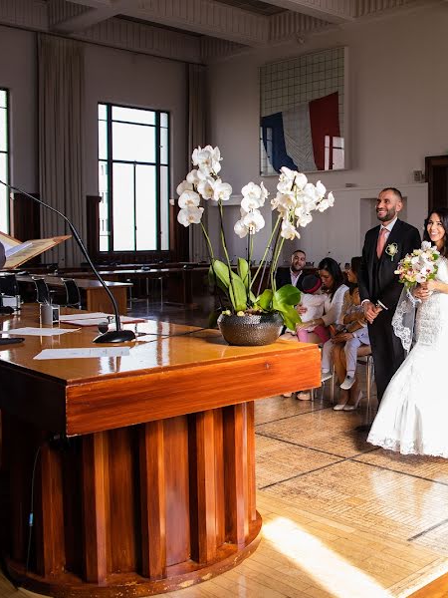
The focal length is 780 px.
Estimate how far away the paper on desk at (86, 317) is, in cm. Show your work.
Endpoints: (59, 317), (112, 316)
True size ~ 27.5 cm
Size in the image = sqrt((112 - 59)**2 + (317 - 316)**2) = 53 px
Distance = focal length * true size / size in the image = 780 * 27.5 / 53 = 404.7 cm
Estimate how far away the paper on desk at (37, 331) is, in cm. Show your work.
Endpoints: (7, 330), (77, 330)
True size ~ 30.7 cm
Size in the image = 77 - 7 = 70 px
Distance = focal length * true size / size in the image = 780 * 30.7 / 70 = 342.1 cm
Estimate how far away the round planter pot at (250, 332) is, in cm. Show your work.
Endpoints: (218, 327), (283, 327)
True size ~ 23.5 cm
Size in the image = 283 - 218 = 65 px
Distance = focal length * true size / size in the image = 780 * 23.5 / 65 = 282.0 cm
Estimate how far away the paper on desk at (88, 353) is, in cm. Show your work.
Endpoints: (36, 354), (130, 351)
True size ~ 32.9 cm
Size in the image = sqrt((130 - 36)**2 + (354 - 351)**2) = 94 px
Distance = focal length * true size / size in the image = 780 * 32.9 / 94 = 273.0 cm
